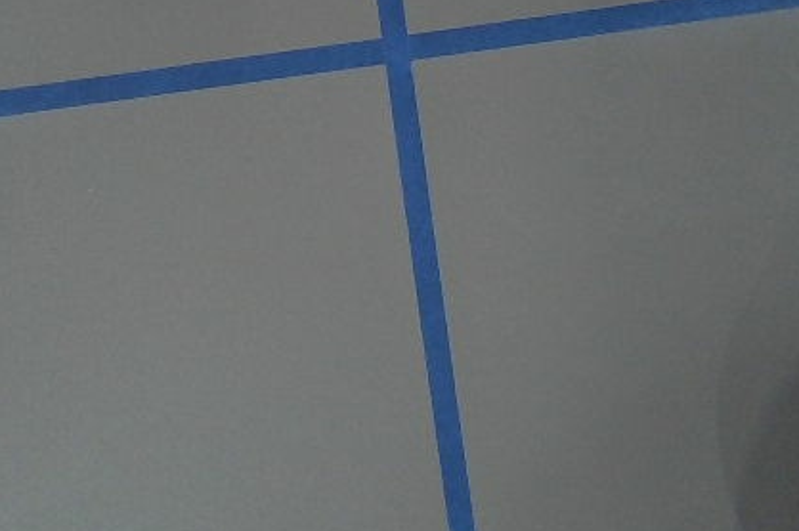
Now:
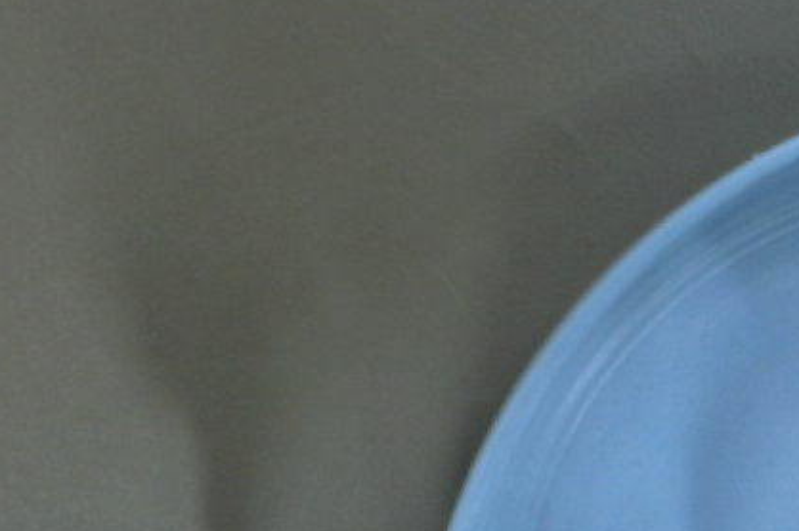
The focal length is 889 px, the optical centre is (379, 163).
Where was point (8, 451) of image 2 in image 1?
[660, 245]
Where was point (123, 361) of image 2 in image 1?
[720, 224]
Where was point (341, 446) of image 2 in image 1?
[794, 294]
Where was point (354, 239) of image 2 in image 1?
out of view
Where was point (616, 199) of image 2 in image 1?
out of view
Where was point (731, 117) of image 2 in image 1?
out of view
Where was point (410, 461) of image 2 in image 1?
out of view
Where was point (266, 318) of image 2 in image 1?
[784, 227]
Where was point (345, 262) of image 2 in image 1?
out of view
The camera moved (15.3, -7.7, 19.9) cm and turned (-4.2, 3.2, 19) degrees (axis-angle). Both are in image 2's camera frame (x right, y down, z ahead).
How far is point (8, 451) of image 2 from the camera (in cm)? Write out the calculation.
Match in image 1: (660, 245)
Lens distortion: small
With the camera's turn undone = (660, 245) rotated by (4.2, -3.2, -19) degrees = (608, 94)
Parallax in x = 608 - 8 = 600 px
Pixels from centre = 608 - 379 = 229 px
Depth = (focal length * move right - pixels from centre * move ahead) / parallax = (889 * 15.3 - 229 * 19.9) / 600 = (13601.7 - 4557.1) / 600 = 9044.6 / 600 = 15.1 cm
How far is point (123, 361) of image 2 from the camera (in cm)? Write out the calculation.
Match in image 1: (720, 224)
Lens distortion: small
With the camera's turn undone = (720, 224) rotated by (4.2, -3.2, -19) degrees = (656, 55)
Parallax in x = 656 - 123 = 533 px
Pixels from centre = 656 - 379 = 277 px
Depth = (focal length * move right - pixels from centre * move ahead) / parallax = (889 * 15.3 - 277 * 19.9) / 533 = (13601.7 - 5512.3) / 533 = 8089.4 / 533 = 15.2 cm
